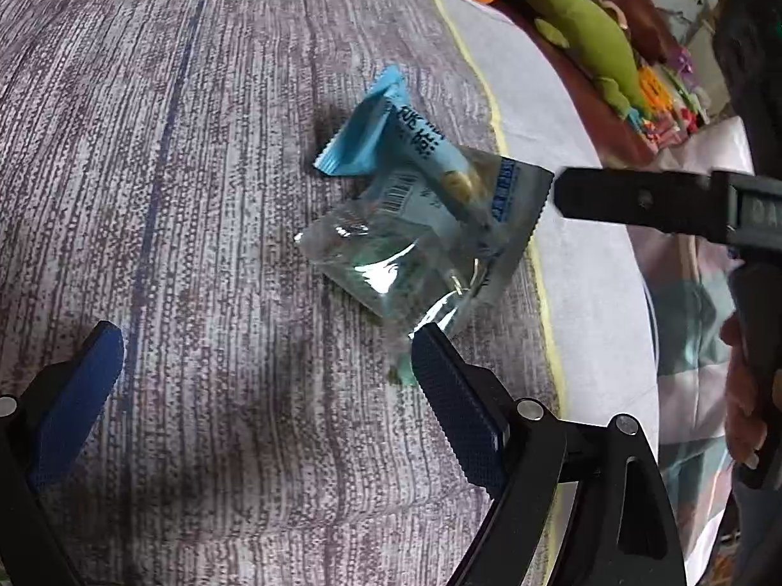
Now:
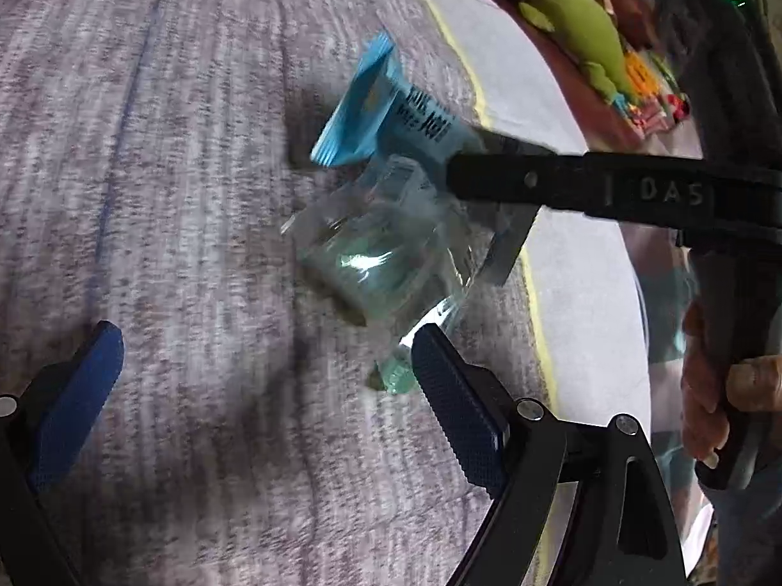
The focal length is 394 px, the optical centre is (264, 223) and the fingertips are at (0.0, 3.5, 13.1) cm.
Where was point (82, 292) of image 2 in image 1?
[130, 283]
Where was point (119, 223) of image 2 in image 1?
[165, 221]
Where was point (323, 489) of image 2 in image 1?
[348, 471]
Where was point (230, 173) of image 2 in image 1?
[266, 179]
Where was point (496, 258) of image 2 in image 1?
[502, 265]
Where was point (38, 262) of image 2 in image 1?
[87, 254]
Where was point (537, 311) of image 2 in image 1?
[548, 317]
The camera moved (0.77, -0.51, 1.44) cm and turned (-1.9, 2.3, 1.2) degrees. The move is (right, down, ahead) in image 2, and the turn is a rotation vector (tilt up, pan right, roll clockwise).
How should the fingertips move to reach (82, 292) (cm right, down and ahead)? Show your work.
Same point in image 1: (130, 283)
Lens distortion: too large to triangulate
Estimated depth ≈ 12.4 cm
Right of the camera ≈ -6.3 cm
Down from the camera ≈ 2.4 cm
Offset = (right, down, depth) - fingertips = (-6.3, 2.4, 12.4) - (0.0, 3.5, 13.1) = (-6.3, -1.1, -0.7) cm
Between the fingers? no
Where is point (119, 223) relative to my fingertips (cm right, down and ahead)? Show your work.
Same point in image 1: (165, 221)
Lens distortion: too large to triangulate
Estimated depth ≈ 13.8 cm
Right of the camera ≈ -5.3 cm
Down from the camera ≈ 0.0 cm
Offset = (right, down, depth) - fingertips = (-5.3, 0.0, 13.8) - (0.0, 3.5, 13.1) = (-5.3, -3.5, 0.7) cm
Between the fingers? no
